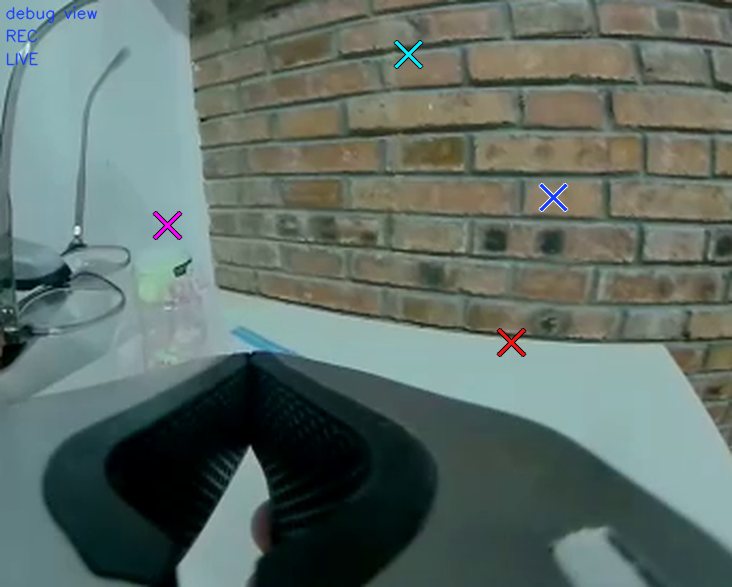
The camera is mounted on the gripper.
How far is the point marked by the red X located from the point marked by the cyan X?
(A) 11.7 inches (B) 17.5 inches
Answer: (B) 17.5 inches
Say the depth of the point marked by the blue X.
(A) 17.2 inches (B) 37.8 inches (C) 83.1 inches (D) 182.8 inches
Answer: (A) 17.2 inches
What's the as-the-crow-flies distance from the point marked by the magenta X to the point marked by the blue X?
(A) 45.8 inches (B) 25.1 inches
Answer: (B) 25.1 inches
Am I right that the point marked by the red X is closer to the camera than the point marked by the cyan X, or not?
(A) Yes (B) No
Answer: (B) No
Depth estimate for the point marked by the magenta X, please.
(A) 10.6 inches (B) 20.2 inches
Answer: (B) 20.2 inches
